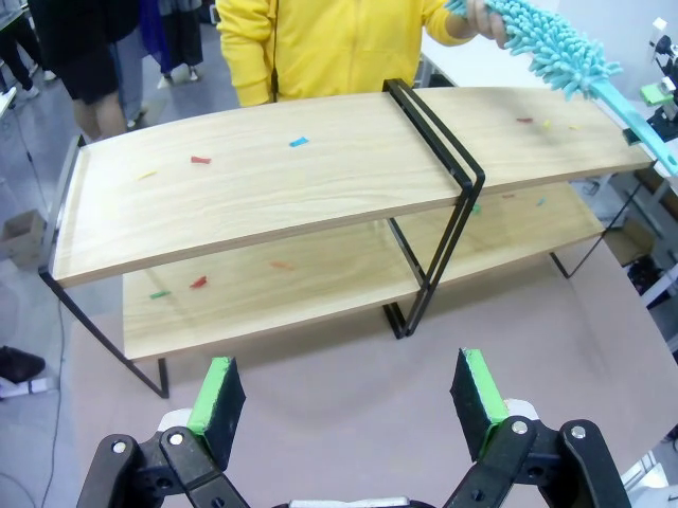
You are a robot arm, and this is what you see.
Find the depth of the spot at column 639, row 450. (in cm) 50.8
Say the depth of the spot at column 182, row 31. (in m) 2.123
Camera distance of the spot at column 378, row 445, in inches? 21.0
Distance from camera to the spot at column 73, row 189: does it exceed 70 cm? No
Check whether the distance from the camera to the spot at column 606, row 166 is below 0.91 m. Yes
